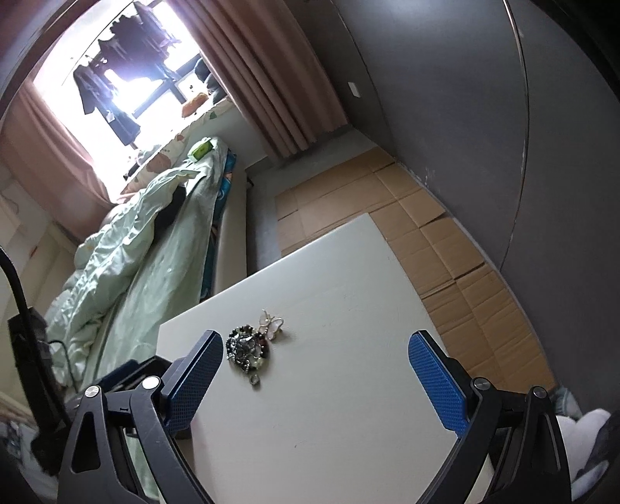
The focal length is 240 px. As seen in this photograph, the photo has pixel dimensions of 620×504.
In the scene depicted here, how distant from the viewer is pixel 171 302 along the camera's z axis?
46.4 centimetres

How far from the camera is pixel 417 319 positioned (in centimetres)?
20.1

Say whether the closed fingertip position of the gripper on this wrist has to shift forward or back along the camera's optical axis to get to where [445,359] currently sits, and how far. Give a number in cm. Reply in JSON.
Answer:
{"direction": "back", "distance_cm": 5.0}

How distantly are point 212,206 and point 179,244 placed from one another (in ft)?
1.024

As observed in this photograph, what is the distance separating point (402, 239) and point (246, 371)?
2.278 feet

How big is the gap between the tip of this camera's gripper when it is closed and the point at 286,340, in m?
0.140

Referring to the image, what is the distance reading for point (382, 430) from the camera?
16.0 cm

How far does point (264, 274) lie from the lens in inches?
13.18

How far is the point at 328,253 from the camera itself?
11.84 inches

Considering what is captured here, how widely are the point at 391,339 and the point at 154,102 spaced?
111.65 inches

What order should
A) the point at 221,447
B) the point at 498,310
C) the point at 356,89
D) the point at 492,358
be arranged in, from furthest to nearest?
the point at 356,89, the point at 498,310, the point at 492,358, the point at 221,447

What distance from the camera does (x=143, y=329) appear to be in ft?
1.369

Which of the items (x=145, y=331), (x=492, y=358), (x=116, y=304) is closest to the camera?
(x=145, y=331)

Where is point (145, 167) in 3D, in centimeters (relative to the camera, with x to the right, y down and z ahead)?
(-127.0, -74.8, 136.3)

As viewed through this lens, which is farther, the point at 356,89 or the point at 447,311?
the point at 356,89

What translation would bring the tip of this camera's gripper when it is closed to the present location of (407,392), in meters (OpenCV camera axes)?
(0.077, 0.069, 0.041)

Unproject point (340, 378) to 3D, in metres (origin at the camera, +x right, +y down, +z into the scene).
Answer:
(0.026, 0.104, 0.206)

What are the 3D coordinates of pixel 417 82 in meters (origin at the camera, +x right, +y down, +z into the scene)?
(0.287, -0.510, 0.468)

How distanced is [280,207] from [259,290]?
100.1 centimetres

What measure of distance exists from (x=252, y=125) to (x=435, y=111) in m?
1.139

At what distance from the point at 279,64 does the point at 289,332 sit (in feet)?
4.831

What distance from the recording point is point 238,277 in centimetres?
82.7

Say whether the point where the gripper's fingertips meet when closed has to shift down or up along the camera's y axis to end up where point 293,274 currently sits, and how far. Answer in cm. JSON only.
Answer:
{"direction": "up", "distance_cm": 2.6}

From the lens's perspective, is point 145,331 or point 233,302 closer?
point 233,302

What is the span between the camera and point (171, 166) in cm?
141.1

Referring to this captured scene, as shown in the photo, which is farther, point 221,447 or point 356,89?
point 356,89

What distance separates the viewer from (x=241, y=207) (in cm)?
115.5
